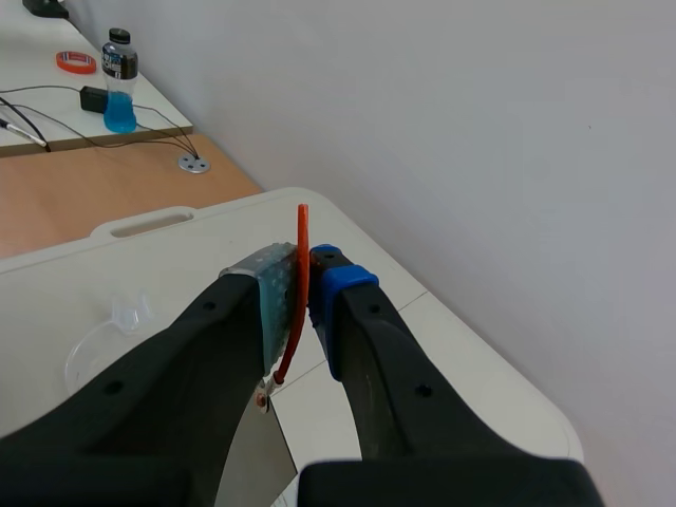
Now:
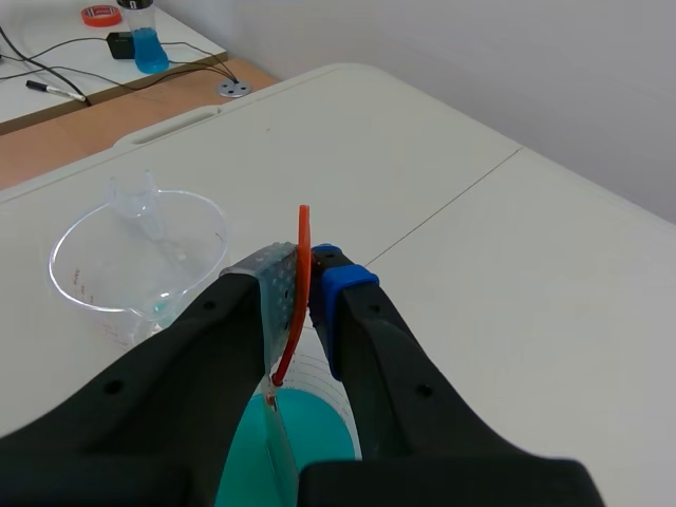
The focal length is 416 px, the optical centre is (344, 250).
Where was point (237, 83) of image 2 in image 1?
[197, 160]
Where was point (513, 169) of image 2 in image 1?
[419, 309]
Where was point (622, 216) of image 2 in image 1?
[489, 359]
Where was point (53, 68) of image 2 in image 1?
[16, 105]
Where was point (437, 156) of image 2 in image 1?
hidden
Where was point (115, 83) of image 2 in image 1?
[79, 135]
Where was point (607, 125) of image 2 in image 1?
[492, 279]
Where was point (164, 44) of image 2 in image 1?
[135, 107]
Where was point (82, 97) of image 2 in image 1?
[43, 143]
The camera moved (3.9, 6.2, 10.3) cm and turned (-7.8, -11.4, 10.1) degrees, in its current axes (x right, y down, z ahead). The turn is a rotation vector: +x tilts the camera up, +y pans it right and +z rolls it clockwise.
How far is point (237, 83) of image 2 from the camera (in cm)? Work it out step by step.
Same point in image 1: (197, 160)
Lens distortion: small
With the camera's turn undone = (197, 160) rotated by (7.8, 11.4, -10.1) degrees = (263, 125)
Shift in y = 125 - 83 = 42 px
Pixels from centre = 125 - 250 = -125 px
Depth = (focal length × move down - pixels from centre × move ahead) / shift = (416 × 6.2 - (-125) × 10.3) / 42 = (2579.2 - (-1287.5)) / 42 = 3866.7 / 42 = 92.1 cm
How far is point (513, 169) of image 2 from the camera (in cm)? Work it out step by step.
Same point in image 1: (419, 309)
Lens distortion: small
With the camera's turn undone = (419, 309) rotated by (7.8, 11.4, -10.1) degrees = (512, 232)
Shift in y = 232 - 169 = 63 px
Pixels from centre = 232 - 250 = -18 px
Depth = (focal length × move down - pixels from centre × move ahead) / shift = (416 × 6.2 - (-18) × 10.3) / 63 = (2579.2 - (-185.4)) / 63 = 2764.6 / 63 = 43.9 cm
